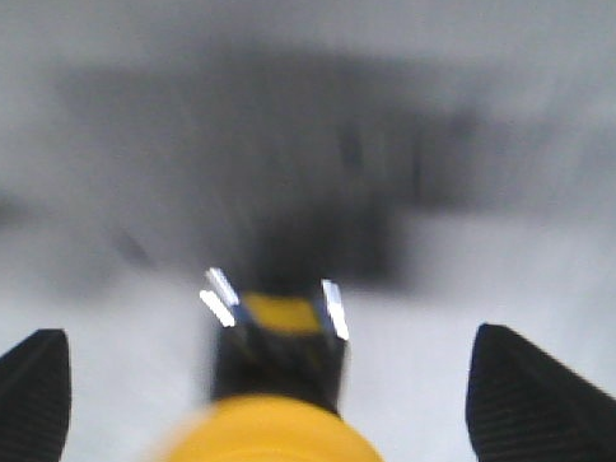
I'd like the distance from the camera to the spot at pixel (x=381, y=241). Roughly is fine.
15 cm.
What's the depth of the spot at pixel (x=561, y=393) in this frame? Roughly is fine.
9 cm.
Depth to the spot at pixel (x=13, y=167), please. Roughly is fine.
14 cm.
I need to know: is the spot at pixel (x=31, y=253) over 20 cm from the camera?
No.
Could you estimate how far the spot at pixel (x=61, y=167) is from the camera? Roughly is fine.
14 cm.
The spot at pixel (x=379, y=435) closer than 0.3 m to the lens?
Yes.
